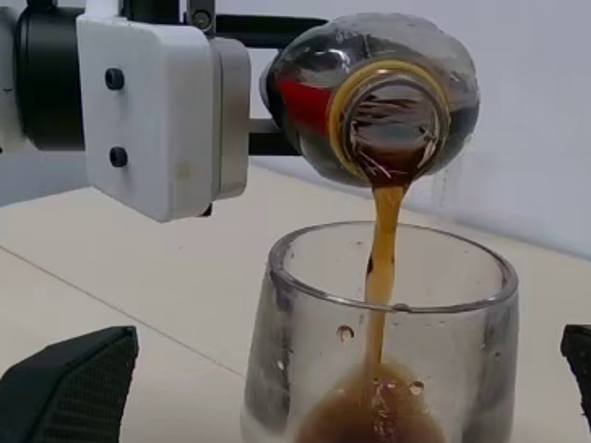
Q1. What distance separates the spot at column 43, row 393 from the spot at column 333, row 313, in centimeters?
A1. 8.1 centimeters.

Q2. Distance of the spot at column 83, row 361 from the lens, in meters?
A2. 0.078 meters.

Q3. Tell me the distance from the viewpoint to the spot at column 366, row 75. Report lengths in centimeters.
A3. 16.3 centimeters.

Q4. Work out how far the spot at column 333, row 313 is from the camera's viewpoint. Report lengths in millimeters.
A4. 141 millimeters.

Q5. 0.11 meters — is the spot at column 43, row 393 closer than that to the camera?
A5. Yes.

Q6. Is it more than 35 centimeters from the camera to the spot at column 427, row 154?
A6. No.

